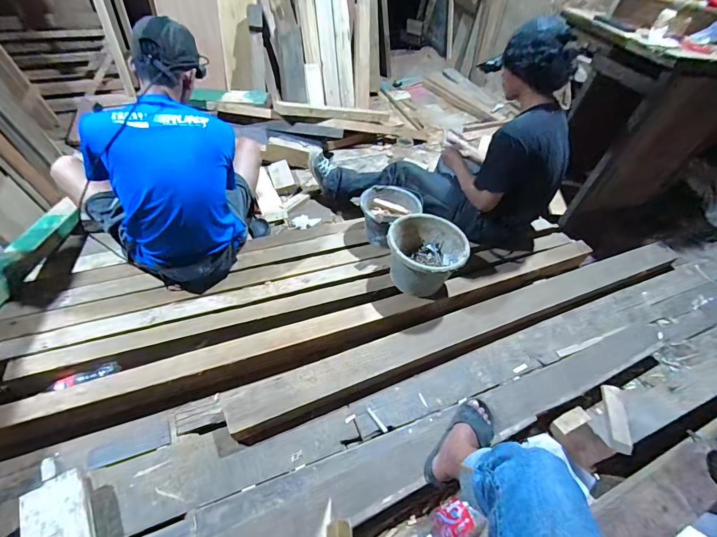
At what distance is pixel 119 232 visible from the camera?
114.0 centimetres

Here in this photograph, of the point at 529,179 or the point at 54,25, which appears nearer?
the point at 529,179

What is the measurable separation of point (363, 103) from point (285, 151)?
864mm

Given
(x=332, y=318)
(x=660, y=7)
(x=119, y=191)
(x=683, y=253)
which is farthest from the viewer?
(x=683, y=253)

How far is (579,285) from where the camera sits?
1596 mm

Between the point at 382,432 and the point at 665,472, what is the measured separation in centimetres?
66.8

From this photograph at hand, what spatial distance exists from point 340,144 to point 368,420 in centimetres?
149.8

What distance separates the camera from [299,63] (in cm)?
221.7

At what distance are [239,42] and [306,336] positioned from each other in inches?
74.98

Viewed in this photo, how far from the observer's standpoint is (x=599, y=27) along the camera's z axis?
1493 mm

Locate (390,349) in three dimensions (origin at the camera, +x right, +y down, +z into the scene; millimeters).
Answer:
(104, 266, 1206)

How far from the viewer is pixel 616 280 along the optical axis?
1.665m

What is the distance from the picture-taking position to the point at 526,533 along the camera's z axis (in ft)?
1.503

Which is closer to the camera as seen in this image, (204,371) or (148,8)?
(204,371)

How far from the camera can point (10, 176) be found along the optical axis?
1.366 metres

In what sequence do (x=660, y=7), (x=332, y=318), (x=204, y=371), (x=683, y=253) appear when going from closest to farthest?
(x=204, y=371)
(x=332, y=318)
(x=660, y=7)
(x=683, y=253)

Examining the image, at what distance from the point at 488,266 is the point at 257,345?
38.21 inches

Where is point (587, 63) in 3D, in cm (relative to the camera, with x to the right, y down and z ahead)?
(101.0, -90.6, 162.9)

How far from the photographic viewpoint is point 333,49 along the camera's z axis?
7.445ft

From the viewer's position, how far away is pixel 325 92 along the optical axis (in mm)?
2297

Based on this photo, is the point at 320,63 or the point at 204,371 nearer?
the point at 204,371

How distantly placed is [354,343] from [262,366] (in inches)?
12.68

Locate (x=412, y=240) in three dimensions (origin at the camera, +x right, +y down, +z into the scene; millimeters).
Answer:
(205, -107, 1403)
